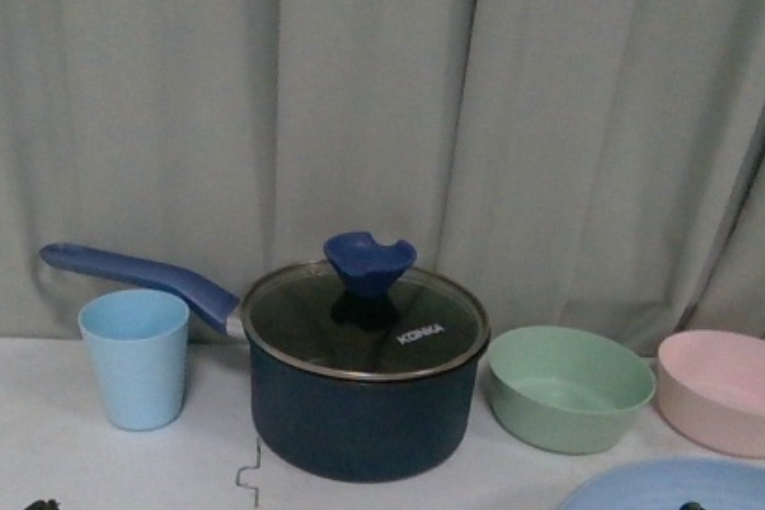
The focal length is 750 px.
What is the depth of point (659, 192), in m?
0.560
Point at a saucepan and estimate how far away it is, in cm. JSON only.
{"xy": [348, 419], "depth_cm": 46.8}
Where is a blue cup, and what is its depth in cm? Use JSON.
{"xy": [142, 317], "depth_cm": 56.2}
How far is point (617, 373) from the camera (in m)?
0.573
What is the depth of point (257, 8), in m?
0.485
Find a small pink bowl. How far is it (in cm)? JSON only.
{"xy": [734, 414], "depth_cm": 51.4}
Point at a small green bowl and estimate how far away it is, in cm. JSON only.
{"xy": [568, 391], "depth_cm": 59.3}
